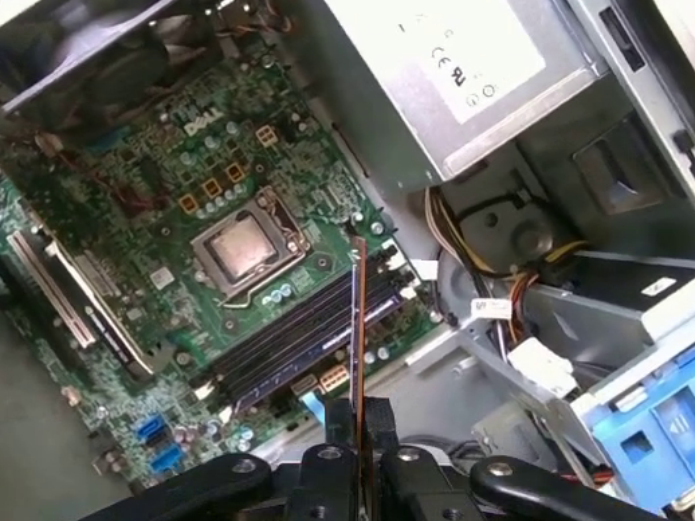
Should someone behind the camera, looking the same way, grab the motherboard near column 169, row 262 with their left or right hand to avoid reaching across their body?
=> left
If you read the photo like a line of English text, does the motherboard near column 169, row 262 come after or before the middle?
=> before
